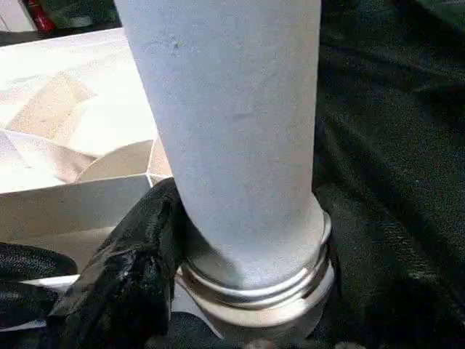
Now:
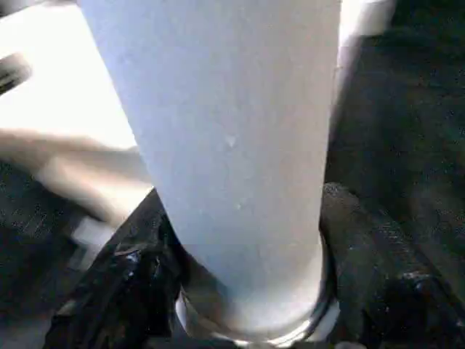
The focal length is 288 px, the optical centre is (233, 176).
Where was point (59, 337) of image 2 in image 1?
on the gripper
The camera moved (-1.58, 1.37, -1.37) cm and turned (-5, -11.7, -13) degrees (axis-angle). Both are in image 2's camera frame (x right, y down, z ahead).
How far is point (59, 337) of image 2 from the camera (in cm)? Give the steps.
Same point in image 1: it moves with the camera, so can't triangulate
Depth ≈ 5.4 cm
